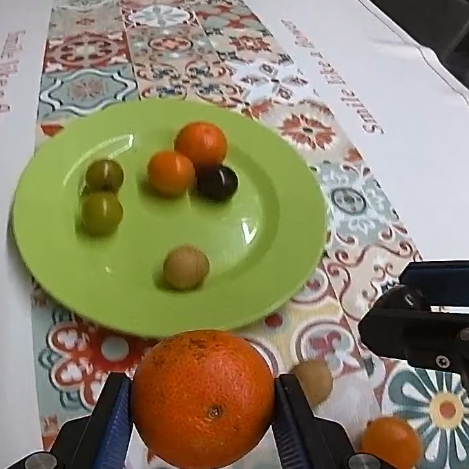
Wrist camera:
<question>Is it the tan round fruit at (x=185, y=270) or the green plate that's farther from the camera?</question>
<answer>the green plate</answer>
<question>how wide the tan round fruit at (x=185, y=270) is? In mm, please.</question>
<answer>27 mm</answer>
<question>How far is the orange at (x=204, y=388) from me, looking through this camera? In mm, please.</question>
<answer>106 mm</answer>
